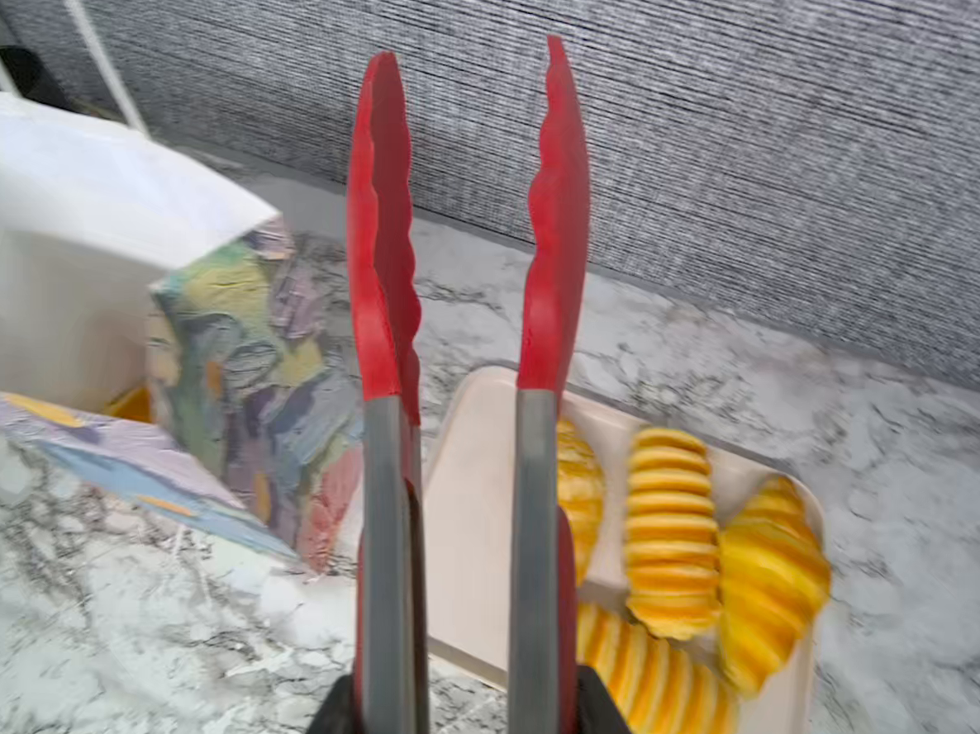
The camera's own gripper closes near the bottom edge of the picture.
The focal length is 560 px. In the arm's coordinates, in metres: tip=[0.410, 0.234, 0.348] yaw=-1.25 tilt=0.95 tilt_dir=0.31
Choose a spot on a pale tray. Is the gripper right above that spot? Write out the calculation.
Pale tray: pixel (467, 467)
Where the gripper would land: (449, 708)
Gap right in the picture ≈ 0.010 m
Gap up in the picture ≈ 0.165 m
Picture right, in the arm's axes = (cos(yaw), sin(yaw)) = (cos(-1.25), sin(-1.25)) = (0.315, -0.949)
Picture up, in the arm's axes = (-sin(yaw), cos(yaw)) = (0.949, 0.315)
Move = gap right × picture right + gap up × picture up = 0.010 × (0.315, -0.949) + 0.165 × (0.949, 0.315) = (0.160, 0.042) m
Goal = tip + move = (0.410, 0.234) + (0.160, 0.042) = (0.570, 0.276) m
Distance to move = √(0.160² + 0.042²) = 0.165 m
Lined up (within 0.02 m)? 0.165 ≥ 0.02, so no
